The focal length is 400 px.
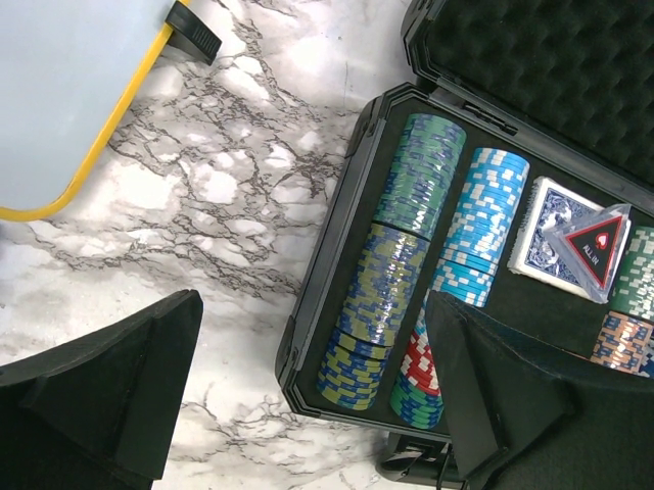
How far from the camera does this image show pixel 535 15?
0.235 m

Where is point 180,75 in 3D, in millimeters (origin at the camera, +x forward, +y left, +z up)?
(247, 93, 109)

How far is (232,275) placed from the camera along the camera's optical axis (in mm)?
269

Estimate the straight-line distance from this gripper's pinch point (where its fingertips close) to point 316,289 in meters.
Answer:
0.095

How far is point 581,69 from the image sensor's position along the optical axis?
25.6 centimetres

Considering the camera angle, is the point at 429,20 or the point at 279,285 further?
the point at 279,285

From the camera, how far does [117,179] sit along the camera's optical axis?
0.243 metres

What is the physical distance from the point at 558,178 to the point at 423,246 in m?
0.122

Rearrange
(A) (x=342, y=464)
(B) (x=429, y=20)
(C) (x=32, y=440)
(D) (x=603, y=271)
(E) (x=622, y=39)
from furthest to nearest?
(A) (x=342, y=464) > (D) (x=603, y=271) > (E) (x=622, y=39) > (B) (x=429, y=20) > (C) (x=32, y=440)

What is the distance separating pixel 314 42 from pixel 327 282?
163 millimetres

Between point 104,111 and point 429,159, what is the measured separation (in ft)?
0.591

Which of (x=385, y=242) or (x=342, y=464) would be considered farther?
(x=342, y=464)

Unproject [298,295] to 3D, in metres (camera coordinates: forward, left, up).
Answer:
(0.271, 0.021, -0.031)

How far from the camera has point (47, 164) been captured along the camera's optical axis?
0.203 m

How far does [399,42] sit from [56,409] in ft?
0.970

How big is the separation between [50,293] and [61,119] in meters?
0.106

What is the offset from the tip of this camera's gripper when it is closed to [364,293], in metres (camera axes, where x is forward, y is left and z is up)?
(0.083, -0.026, -0.006)

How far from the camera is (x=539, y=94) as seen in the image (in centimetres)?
26.2

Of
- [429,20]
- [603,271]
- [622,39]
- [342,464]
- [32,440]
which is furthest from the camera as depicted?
[342,464]

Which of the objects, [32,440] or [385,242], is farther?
[385,242]

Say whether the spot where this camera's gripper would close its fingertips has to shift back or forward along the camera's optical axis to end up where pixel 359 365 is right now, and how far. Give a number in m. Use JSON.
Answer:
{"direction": "forward", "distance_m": 0.081}

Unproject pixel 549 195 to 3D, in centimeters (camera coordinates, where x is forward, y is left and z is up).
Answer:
(26.8, -14.8, 3.7)

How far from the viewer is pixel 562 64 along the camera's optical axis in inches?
9.96

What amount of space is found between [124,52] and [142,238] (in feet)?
0.347

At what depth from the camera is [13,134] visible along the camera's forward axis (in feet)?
0.605

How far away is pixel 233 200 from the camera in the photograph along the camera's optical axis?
0.264 metres

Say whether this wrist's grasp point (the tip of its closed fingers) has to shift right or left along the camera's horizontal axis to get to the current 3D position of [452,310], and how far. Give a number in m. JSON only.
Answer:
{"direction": "right", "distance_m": 0.043}
